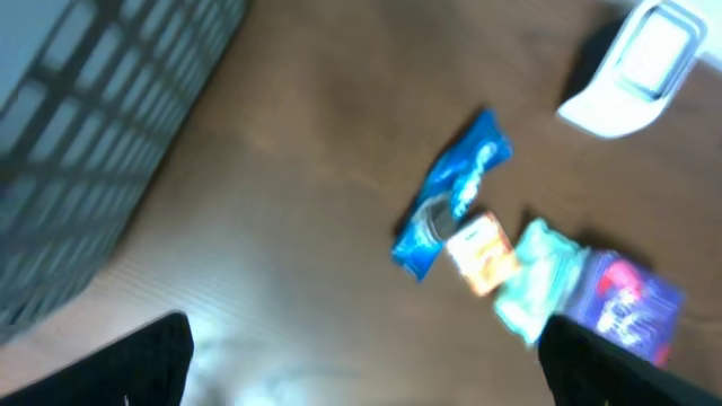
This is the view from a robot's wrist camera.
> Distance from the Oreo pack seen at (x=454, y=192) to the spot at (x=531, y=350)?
22.1 cm.
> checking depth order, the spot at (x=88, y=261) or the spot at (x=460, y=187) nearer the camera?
The spot at (x=88, y=261).
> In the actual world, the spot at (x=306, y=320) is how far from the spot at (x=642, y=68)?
43.8 cm.
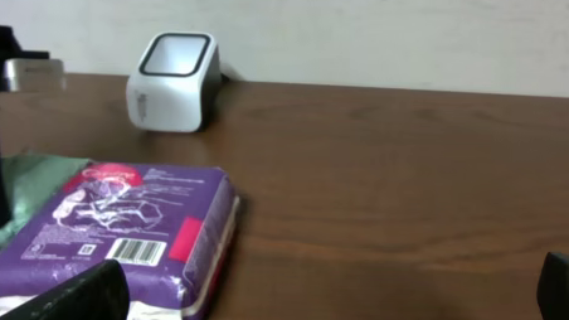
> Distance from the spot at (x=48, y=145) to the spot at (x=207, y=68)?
19.7 cm.
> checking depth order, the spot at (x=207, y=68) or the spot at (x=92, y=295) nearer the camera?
The spot at (x=92, y=295).
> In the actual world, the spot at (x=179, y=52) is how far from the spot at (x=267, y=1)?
13.6 cm.
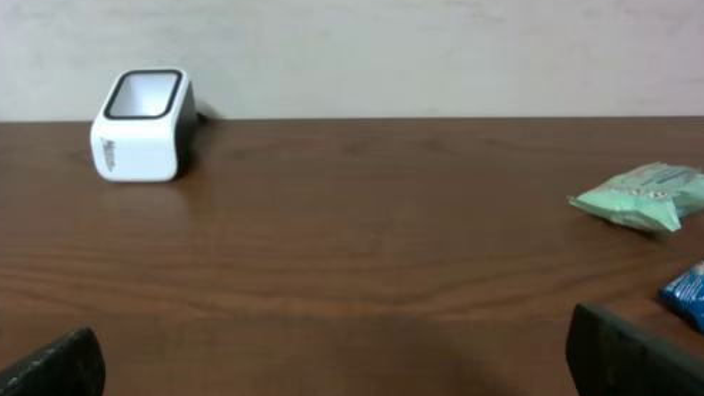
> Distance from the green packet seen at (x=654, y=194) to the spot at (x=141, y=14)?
55.0 cm.
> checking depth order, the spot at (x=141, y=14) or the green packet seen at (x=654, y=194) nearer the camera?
The green packet seen at (x=654, y=194).
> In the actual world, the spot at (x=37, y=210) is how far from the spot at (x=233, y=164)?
19.4 cm.
